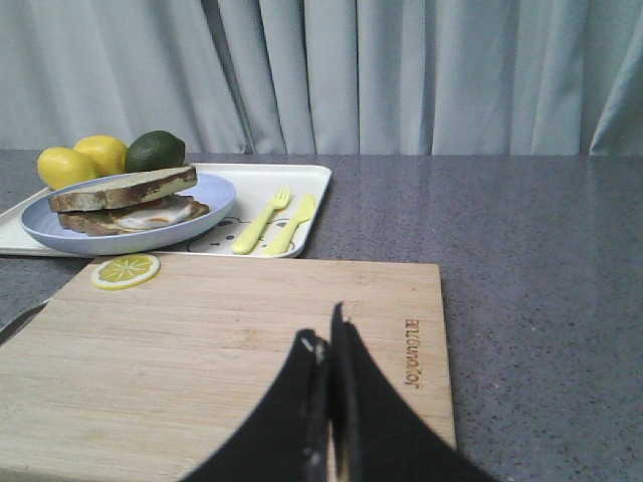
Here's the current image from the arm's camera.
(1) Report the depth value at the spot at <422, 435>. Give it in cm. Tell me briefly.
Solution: Estimated at 7.1 cm.
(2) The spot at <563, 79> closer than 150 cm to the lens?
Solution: Yep
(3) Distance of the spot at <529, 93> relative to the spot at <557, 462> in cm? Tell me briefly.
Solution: About 55.9 cm apart.
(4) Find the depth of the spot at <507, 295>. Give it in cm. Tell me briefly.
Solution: 42.6 cm.
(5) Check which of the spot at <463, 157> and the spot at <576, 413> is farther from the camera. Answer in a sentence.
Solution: That would be the spot at <463, 157>.
